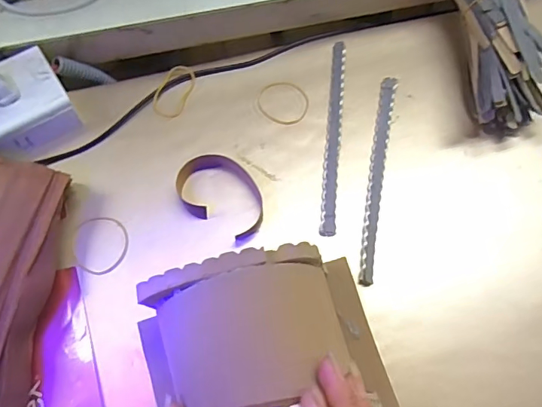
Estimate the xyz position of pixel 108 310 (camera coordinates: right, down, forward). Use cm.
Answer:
(-12.6, 8.2, 34.5)

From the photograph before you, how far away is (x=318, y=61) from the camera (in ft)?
1.41

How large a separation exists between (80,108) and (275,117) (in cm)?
17.9

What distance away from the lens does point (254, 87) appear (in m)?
0.42

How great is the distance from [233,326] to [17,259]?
179 mm

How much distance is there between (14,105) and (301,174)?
0.25 metres

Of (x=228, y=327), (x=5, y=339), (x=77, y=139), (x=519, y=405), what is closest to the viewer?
(x=228, y=327)

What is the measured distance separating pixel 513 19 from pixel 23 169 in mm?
409

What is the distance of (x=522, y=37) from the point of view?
36.5cm

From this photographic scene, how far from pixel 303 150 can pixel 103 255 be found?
0.621ft

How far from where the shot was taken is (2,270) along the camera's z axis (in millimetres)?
309

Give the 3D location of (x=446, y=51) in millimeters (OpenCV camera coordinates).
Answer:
(169, -146, 430)

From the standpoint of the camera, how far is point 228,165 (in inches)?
14.94

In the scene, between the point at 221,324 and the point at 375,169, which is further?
the point at 375,169

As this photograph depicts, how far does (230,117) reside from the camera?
407 mm

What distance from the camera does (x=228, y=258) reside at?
246 mm

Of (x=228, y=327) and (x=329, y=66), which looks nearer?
(x=228, y=327)

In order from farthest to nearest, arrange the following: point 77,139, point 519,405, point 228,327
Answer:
point 77,139
point 519,405
point 228,327

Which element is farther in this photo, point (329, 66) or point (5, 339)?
point (329, 66)

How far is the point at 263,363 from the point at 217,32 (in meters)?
0.32

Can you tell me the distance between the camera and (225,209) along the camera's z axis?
375 mm

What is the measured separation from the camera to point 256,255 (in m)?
0.25

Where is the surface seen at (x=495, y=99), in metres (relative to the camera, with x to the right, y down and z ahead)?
(0.181, -0.083, 0.360)
